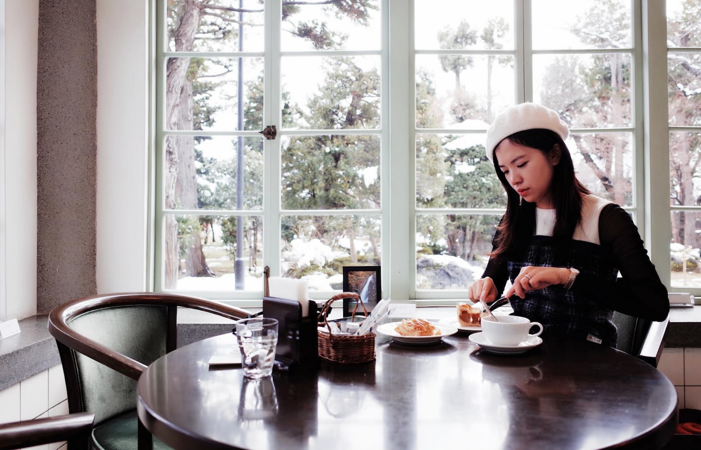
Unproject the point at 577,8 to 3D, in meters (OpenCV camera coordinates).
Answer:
(1.23, -1.17, 2.59)

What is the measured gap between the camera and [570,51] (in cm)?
256

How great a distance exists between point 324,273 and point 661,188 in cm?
181

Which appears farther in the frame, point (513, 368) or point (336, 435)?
point (513, 368)

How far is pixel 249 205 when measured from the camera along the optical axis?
2.61 metres

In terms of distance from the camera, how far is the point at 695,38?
2.52m

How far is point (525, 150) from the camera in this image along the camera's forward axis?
1548mm

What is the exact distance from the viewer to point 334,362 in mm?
1107

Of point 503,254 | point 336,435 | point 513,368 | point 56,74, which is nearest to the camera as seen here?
point 336,435

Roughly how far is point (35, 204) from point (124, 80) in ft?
2.48

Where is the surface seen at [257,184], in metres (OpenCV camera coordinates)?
(-0.51, -0.22, 2.62)

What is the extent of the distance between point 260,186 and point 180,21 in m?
1.00

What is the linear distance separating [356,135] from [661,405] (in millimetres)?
2009

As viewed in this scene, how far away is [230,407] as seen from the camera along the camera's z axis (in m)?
0.82

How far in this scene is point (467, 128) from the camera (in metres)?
2.56

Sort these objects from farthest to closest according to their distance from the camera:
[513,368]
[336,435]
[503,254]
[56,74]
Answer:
1. [56,74]
2. [503,254]
3. [513,368]
4. [336,435]

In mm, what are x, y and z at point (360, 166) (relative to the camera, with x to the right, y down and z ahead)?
(54, -321, 2602)

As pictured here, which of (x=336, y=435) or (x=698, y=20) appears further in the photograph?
(x=698, y=20)

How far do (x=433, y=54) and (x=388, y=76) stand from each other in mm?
265

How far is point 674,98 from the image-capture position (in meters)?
2.53

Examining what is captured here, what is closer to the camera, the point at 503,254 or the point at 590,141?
the point at 503,254

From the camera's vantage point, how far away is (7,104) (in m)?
2.09

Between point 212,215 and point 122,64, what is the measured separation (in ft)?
2.94
